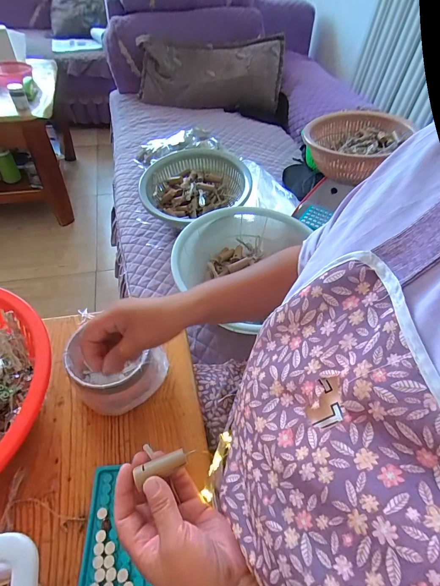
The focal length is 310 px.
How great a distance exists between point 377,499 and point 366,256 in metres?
0.148

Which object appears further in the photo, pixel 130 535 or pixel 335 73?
pixel 335 73

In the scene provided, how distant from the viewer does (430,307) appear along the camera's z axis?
18.2 centimetres

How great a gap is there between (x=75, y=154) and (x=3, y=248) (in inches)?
34.05

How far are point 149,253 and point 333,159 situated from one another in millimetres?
515

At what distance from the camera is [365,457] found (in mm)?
183

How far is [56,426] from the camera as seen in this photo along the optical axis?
0.447 m

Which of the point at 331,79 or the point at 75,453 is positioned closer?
the point at 75,453

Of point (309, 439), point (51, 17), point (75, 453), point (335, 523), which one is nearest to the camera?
point (335, 523)

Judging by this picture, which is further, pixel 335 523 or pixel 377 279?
pixel 377 279

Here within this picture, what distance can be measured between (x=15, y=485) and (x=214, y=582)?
11.36 inches

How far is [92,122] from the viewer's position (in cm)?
224.4

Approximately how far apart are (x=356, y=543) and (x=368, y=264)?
16.6cm

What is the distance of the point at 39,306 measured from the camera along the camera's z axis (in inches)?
46.63

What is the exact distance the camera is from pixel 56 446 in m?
0.431

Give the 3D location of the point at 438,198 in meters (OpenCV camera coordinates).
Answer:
(0.144, -0.063, 0.208)

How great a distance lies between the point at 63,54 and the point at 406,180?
2.239m

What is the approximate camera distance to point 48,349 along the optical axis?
1.332 feet

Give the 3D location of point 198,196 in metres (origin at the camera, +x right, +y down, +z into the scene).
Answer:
(-0.057, -0.250, 0.819)

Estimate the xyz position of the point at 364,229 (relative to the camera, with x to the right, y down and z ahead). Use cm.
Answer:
(11.4, -5.0, 24.8)

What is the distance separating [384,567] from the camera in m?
0.157

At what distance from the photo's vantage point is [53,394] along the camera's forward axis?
1.580ft

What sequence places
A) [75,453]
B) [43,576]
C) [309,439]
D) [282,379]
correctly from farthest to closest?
[75,453] > [43,576] > [282,379] > [309,439]
